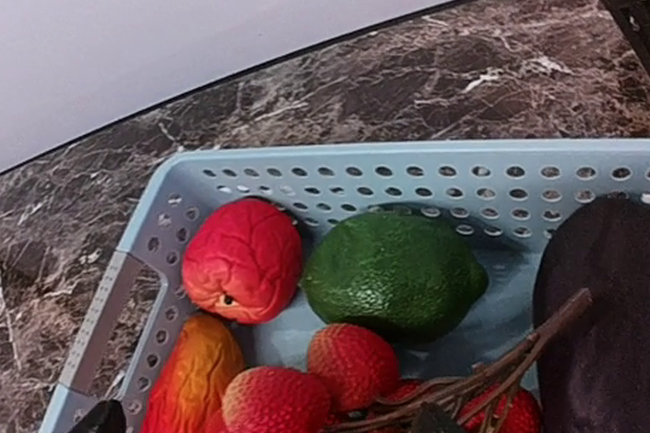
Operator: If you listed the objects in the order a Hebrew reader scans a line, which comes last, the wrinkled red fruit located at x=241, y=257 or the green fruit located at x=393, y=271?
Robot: the wrinkled red fruit
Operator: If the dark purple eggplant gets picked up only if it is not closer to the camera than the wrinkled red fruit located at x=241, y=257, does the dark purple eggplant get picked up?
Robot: no
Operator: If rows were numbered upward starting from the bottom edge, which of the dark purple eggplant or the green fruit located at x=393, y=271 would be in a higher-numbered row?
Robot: the green fruit
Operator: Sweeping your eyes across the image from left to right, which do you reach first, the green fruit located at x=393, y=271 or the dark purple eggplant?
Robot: the green fruit
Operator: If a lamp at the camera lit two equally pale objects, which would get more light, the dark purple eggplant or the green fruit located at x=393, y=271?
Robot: the dark purple eggplant
